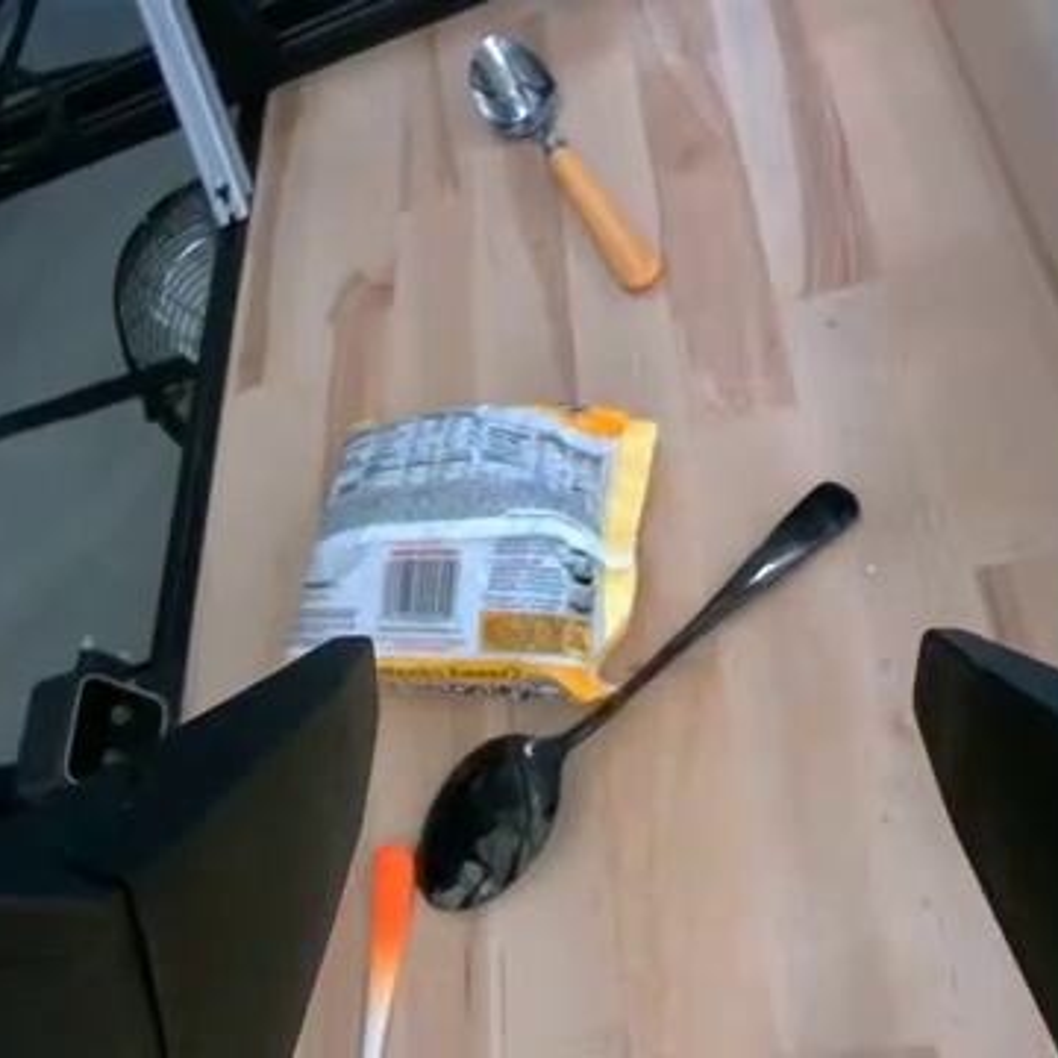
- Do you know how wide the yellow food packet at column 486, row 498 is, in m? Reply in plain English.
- The estimated width of the yellow food packet at column 486, row 498 is 0.120 metres.
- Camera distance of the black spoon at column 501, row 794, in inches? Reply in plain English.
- The camera sees the black spoon at column 501, row 794 at a depth of 12.7 inches.
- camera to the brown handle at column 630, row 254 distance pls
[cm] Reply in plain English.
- Measured from the camera, the brown handle at column 630, row 254 is 42.1 centimetres away.
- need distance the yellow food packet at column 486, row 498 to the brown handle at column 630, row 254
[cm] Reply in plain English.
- The distance from the yellow food packet at column 486, row 498 to the brown handle at column 630, row 254 is 14.6 centimetres.
